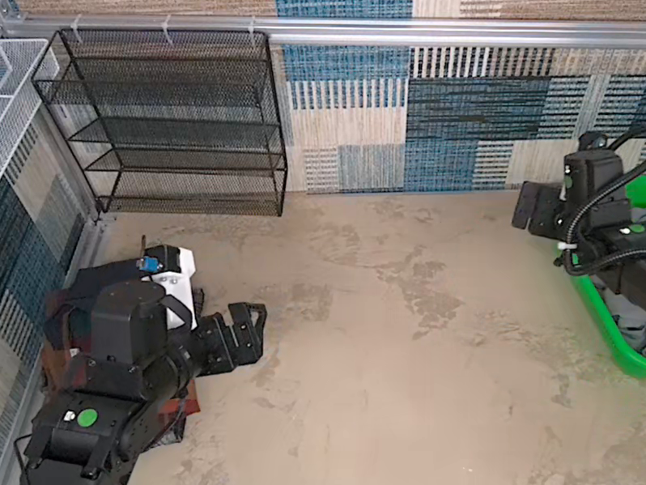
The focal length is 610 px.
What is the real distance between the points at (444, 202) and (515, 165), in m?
0.158
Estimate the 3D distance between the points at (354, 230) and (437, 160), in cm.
21.9
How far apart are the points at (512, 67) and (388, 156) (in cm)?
28.4
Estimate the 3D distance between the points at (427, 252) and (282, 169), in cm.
31.5
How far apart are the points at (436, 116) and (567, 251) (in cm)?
52.2
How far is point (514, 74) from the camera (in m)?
1.079
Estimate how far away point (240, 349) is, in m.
0.663
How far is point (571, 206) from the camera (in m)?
0.729
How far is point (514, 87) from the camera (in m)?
1.098
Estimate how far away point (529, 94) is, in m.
1.110
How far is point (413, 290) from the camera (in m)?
1.094
